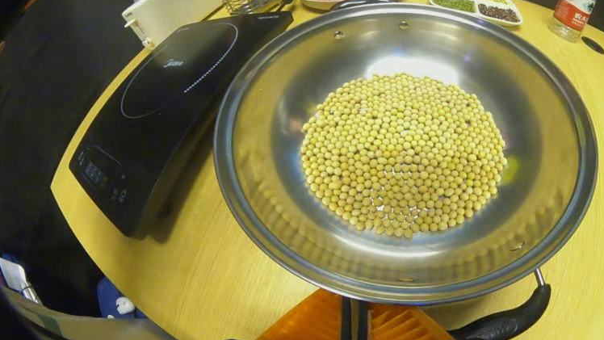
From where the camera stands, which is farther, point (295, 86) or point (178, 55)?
point (178, 55)

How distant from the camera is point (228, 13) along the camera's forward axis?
0.464 meters

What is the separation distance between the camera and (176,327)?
188 millimetres

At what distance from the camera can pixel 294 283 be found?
17.9 centimetres

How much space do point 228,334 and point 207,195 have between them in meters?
0.145

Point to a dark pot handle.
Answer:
(505, 322)

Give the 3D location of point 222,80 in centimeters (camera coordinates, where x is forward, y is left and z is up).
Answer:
(24.5, 8.5, 10.2)

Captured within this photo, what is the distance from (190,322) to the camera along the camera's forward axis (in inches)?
7.35

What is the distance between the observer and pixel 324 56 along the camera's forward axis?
0.200m

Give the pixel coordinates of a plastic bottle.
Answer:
(574, 1)

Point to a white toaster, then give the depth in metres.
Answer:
(170,9), 0.402 metres

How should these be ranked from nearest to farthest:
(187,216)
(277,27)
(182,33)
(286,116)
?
(286,116) → (187,216) → (277,27) → (182,33)

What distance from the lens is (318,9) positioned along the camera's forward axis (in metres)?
0.368

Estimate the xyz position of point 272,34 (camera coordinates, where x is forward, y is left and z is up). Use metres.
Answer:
(0.277, 0.043, 0.185)

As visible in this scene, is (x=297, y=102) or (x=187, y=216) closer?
(x=297, y=102)

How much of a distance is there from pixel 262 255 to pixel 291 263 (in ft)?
0.306

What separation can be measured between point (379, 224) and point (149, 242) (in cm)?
23.5

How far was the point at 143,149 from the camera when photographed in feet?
0.745

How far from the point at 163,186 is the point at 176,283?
10.3cm

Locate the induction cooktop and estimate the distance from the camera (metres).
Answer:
(154,94), 0.272 metres

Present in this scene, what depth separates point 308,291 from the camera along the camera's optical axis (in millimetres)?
173
